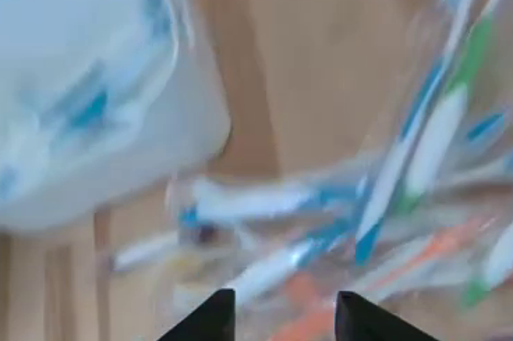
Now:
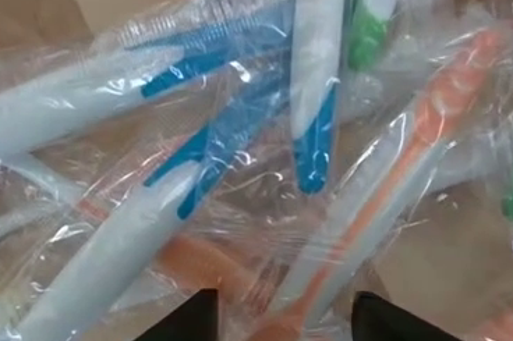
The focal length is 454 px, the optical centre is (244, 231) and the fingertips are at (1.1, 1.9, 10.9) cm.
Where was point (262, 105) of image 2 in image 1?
[350, 222]
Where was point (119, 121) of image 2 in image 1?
[283, 218]
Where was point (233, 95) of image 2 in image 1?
[338, 216]
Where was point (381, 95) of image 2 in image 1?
[411, 232]
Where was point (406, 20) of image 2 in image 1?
[433, 199]
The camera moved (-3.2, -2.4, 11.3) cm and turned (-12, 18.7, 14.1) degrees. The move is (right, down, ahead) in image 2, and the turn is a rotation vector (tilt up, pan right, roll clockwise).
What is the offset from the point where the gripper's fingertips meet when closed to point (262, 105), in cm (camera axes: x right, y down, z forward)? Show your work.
Match in image 1: (350, 222)
Lens distortion: small
With the camera's turn undone = (350, 222) rotated by (12, -18.7, -14.1) degrees = (184, 119)
Shift in x = 184 - 262 = -78 px
Pixels from centre = 184 - 244 = -60 px
Depth = (focal length · move right - pixels from centre · move ahead) / shift = (454 · (-3.2) - (-60) · 11.3) / (-78) = (-1452.8 - (-678)) / (-78) = -774.8 / (-78) = 9.9 cm
Right of the camera = (x - centre x) · depth / focal length = (262 - 244) · 9.9 / 454 = 0.4 cm
Down from the camera = (y - centre y) · depth / focal length = (105 - 231) · 9.9 / 454 = -2.7 cm
Offset = (right, down, depth) - fingertips = (0.4, -2.7, 9.9) - (1.1, 1.9, 10.9) = (-0.7, -4.6, -1.0) cm
If I closed now, would that point be between the fingertips? no
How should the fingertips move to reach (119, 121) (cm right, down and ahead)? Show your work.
Match in image 1: (283, 218)
Lens distortion: small
With the camera's turn undone = (283, 218) rotated by (12, -18.7, -14.1) degrees = (115, 128)
Shift in y = 128 - 121 = 7 px, too small to triangulate
Depth by eye ≈ 12.2 cm
Right of the camera = (x - centre x) · depth / focal length = (119 - 244) · 12.2 / 454 = -3.4 cm
Down from the camera = (y - centre y) · depth / focal length = (121 - 231) · 12.2 / 454 = -3.0 cm
Offset = (right, down, depth) - fingertips = (-3.4, -3.0, 12.2) - (1.1, 1.9, 10.9) = (-4.5, -4.9, 1.3) cm
If I closed now, would that point be between the fingertips? no
